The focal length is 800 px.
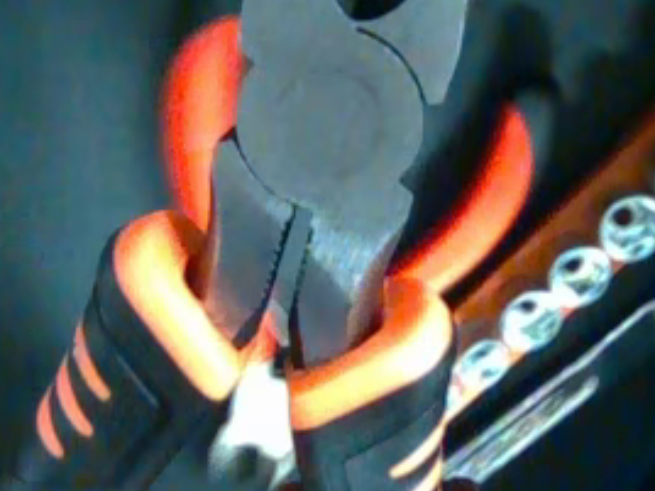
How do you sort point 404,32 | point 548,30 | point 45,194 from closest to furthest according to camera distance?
point 404,32, point 548,30, point 45,194

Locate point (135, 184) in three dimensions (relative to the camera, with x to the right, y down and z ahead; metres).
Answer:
(-0.041, -0.013, 0.176)

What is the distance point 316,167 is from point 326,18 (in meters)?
0.01

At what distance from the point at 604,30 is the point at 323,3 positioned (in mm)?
106

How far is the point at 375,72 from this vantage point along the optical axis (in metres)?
0.07

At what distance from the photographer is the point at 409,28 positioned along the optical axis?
70mm

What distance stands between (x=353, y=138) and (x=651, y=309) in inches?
4.69

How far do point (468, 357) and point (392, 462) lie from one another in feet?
0.29

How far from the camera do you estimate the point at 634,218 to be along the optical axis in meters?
0.15

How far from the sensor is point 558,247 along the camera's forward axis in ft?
0.51

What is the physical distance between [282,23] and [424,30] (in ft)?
0.04

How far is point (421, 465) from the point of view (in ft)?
0.25

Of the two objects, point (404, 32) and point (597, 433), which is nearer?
point (404, 32)

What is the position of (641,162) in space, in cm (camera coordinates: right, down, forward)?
(6.1, -1.6, 15.0)

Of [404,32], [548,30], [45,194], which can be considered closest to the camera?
[404,32]

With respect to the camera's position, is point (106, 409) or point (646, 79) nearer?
point (106, 409)

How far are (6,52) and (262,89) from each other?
11.8cm

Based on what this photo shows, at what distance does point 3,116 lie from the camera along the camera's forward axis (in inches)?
6.85

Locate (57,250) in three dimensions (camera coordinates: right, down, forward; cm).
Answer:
(-6.0, 0.1, 18.2)

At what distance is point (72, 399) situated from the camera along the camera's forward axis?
0.08 m

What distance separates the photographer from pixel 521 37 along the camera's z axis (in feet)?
0.52

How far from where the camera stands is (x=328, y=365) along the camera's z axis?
0.08 meters

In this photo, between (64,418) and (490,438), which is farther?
(490,438)
